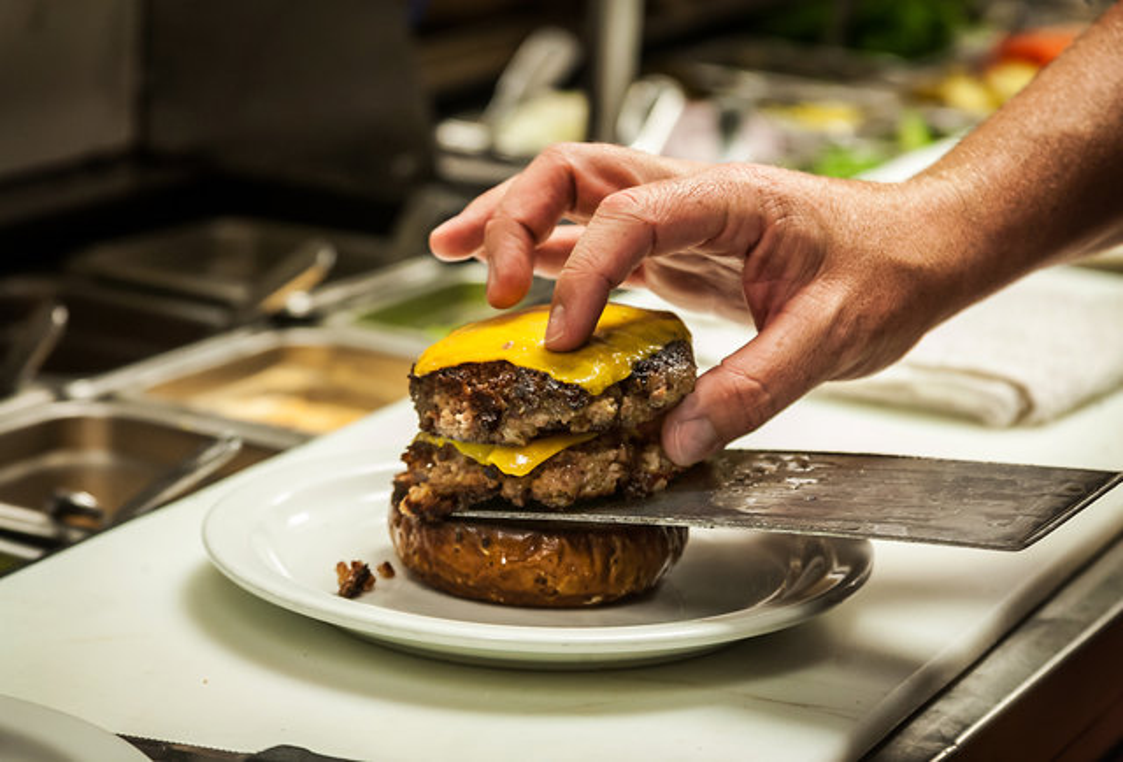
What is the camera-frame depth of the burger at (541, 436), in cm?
127.7
